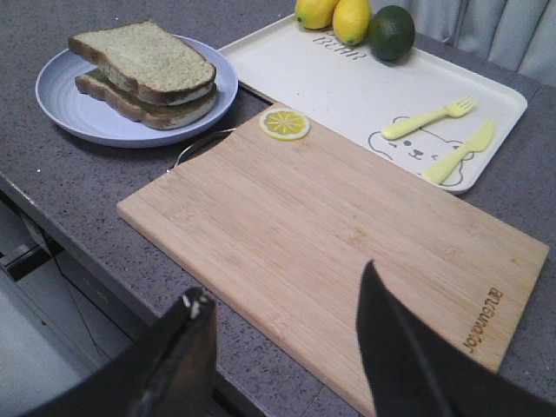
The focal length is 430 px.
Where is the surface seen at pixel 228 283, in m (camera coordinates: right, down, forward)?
(-0.037, 0.068, 0.343)

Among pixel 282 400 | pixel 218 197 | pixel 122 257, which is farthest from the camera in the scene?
pixel 218 197

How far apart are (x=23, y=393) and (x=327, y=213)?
1.007 m

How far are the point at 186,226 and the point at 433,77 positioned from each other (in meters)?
0.443

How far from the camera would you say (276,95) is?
0.555 metres

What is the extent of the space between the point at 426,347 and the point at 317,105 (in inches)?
19.41

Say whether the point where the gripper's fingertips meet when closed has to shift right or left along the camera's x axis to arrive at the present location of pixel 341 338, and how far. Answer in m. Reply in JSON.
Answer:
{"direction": "right", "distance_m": 0.046}

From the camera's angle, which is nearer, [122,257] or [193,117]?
[122,257]

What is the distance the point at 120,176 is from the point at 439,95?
43.3 centimetres

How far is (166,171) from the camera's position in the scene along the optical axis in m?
0.445

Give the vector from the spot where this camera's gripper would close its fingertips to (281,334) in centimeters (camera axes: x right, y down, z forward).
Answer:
(0.2, 6.9, 20.1)

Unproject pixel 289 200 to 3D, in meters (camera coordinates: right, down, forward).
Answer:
(0.014, 0.002, 0.411)

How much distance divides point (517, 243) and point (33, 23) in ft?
2.225

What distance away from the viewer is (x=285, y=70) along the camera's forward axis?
59.9 centimetres

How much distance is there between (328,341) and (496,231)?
0.680ft

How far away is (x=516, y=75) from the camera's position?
0.671m

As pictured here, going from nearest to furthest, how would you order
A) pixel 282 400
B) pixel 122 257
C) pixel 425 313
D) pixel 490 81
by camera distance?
pixel 282 400 < pixel 425 313 < pixel 122 257 < pixel 490 81

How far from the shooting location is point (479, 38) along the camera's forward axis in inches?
26.86

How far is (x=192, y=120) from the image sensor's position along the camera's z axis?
1.615ft

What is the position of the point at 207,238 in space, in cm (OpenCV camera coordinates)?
(-5.9, 3.5, 37.1)

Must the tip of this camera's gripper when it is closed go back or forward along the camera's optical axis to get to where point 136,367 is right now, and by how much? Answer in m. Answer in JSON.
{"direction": "back", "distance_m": 0.041}

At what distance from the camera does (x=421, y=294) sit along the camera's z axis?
0.352 meters

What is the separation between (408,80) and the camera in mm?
614

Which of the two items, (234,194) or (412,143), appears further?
(412,143)

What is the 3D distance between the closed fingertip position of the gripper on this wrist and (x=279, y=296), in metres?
0.227

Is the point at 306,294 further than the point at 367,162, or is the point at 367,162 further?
the point at 367,162

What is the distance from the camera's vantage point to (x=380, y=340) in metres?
0.089
